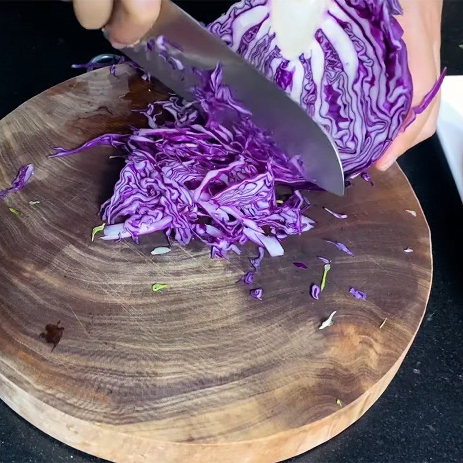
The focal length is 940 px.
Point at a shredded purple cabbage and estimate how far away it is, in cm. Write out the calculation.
Pixel: (204, 179)
Edge pixels: (56, 149), (304, 201)
Size in pixels = sqrt((304 - 56)^2 + (201 - 149)^2) = 253 px
Real size: about 20.0 cm
Depth = focal length * real size / size in pixels = 940 * 20.0 / 253 = 74.3 cm
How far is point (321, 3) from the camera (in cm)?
75.1
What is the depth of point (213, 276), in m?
0.696
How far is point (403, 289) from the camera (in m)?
0.701
